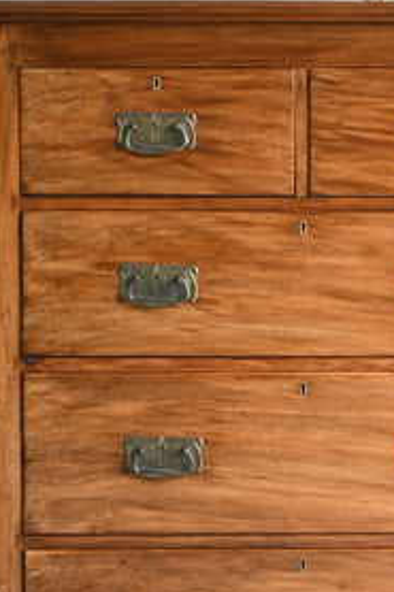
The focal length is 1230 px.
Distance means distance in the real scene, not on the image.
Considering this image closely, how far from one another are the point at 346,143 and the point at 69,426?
686 millimetres

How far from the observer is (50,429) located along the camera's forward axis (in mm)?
2173

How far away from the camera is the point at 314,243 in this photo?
211 cm

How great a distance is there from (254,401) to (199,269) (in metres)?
0.25

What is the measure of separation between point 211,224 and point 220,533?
0.54 meters

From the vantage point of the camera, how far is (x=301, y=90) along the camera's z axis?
209cm

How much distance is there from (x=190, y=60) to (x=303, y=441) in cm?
69

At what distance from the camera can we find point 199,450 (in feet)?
7.04

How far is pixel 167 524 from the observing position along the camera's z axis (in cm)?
217

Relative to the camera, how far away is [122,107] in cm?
211

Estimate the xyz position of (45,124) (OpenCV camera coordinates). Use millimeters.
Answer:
(-260, -296, 2118)

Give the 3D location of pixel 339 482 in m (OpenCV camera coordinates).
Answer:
(0.25, 0.32, 2.15)

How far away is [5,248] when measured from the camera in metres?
2.14

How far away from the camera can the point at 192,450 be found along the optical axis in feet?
7.04

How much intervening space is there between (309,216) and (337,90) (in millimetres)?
222

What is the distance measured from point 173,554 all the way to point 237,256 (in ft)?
1.73

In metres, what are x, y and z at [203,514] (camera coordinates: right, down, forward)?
(0.01, 0.38, 2.17)

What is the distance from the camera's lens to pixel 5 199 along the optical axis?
2.13 m
